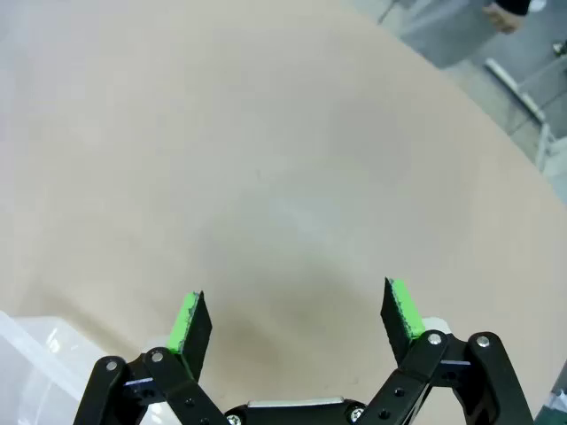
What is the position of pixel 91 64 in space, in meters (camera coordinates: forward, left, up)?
(0.242, 0.181, 0.146)

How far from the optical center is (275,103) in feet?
0.846

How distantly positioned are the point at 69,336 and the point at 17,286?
0.230ft

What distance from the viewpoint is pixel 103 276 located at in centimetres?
22.5

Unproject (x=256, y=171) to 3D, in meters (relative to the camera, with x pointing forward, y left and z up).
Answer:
(0.250, 0.021, 0.037)

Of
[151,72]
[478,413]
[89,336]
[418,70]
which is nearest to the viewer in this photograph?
[478,413]

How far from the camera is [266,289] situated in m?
0.241

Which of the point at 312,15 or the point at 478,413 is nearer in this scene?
the point at 478,413

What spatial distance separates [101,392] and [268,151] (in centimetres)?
21.0

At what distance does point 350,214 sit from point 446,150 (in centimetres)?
12.1

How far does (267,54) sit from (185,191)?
5.58 inches

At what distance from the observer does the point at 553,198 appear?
0.965 feet

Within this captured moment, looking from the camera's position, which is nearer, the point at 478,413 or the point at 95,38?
the point at 478,413

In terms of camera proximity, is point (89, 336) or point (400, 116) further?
point (400, 116)

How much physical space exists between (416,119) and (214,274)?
225 mm

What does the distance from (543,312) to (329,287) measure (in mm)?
275

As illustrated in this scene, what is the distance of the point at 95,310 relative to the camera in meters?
0.221

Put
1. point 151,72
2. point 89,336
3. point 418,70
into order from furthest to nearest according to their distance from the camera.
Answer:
point 418,70
point 151,72
point 89,336

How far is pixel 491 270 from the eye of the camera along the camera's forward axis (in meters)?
0.269

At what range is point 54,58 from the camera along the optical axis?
0.237m

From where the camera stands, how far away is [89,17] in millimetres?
247

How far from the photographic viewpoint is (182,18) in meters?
0.258

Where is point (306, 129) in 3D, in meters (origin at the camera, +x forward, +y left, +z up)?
(0.258, -0.019, 0.074)
